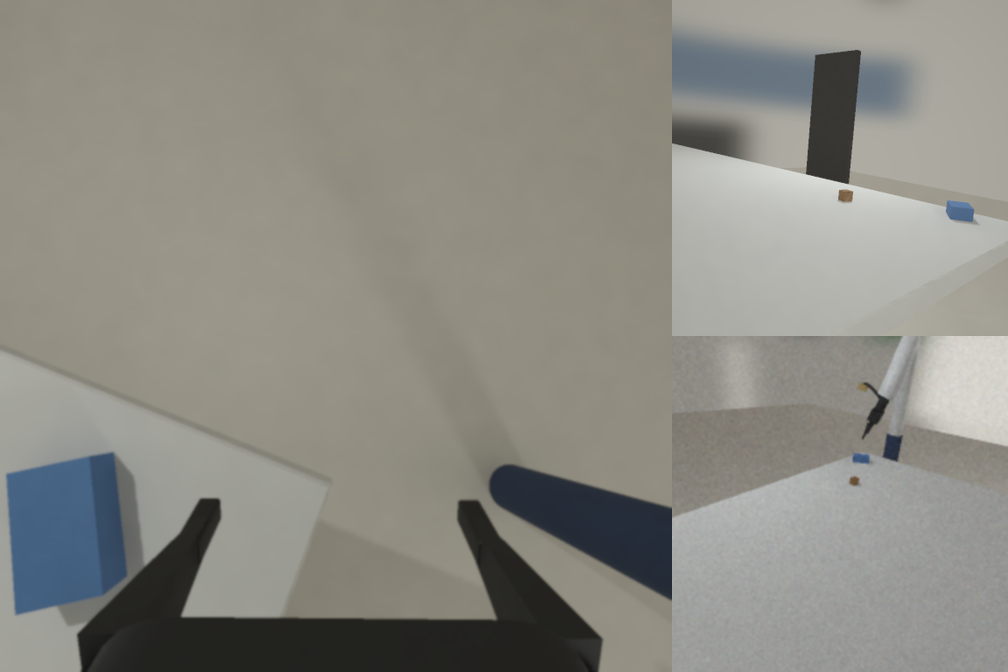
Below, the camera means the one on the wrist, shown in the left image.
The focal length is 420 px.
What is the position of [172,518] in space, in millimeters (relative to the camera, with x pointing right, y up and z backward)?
(-91, -102, -234)

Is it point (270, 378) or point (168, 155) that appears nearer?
point (270, 378)

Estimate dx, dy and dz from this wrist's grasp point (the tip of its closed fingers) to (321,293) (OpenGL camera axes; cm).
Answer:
(-3.4, 16.3, -74.6)

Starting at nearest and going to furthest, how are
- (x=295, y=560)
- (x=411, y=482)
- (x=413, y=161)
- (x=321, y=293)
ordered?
1. (x=295, y=560)
2. (x=411, y=482)
3. (x=321, y=293)
4. (x=413, y=161)

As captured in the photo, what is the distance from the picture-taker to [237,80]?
3.313ft

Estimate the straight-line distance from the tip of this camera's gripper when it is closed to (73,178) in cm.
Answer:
107.9

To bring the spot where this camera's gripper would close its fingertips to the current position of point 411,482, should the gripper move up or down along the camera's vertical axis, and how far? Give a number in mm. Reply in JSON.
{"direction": "down", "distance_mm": 223}

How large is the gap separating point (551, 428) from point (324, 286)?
55.8cm

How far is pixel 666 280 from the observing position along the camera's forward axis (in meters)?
0.930

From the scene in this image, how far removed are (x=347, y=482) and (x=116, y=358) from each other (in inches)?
21.33

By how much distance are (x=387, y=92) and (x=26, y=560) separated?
1.097 metres

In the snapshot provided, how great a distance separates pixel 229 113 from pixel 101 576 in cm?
102.6

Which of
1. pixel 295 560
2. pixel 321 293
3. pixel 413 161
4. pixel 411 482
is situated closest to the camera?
pixel 295 560

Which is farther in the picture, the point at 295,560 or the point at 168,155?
the point at 168,155

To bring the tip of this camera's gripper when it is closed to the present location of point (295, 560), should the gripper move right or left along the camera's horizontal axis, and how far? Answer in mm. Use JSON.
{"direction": "left", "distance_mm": 23}

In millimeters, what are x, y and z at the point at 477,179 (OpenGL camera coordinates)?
(325, 361, -970)

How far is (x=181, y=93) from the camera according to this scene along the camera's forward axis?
1.002m

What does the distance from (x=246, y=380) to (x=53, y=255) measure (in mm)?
512

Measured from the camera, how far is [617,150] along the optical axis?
0.987m

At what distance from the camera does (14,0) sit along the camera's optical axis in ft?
3.426

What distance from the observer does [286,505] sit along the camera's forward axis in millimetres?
236

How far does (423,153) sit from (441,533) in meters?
0.829

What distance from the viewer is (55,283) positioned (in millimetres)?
912

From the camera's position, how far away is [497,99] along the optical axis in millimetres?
1009

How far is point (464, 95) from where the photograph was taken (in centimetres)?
101.0

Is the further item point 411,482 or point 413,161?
point 413,161

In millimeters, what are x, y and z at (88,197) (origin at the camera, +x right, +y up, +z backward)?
(-559, 313, -950)
